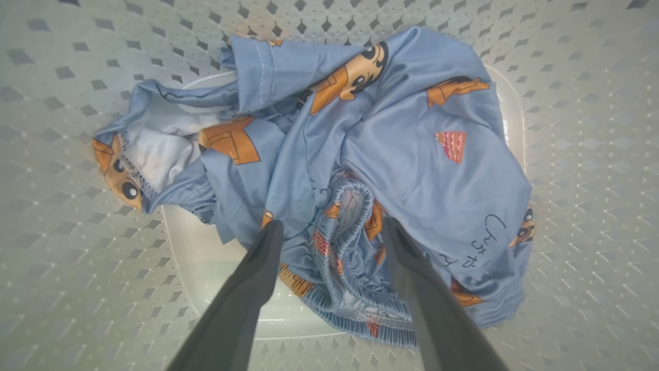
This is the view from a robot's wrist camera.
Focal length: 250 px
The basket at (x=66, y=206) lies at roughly 10 cm from the camera.
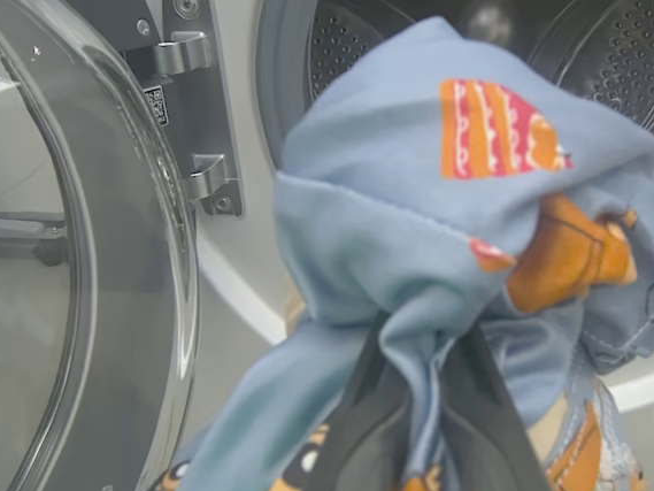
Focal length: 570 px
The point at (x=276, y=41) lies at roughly 29 cm from the camera.
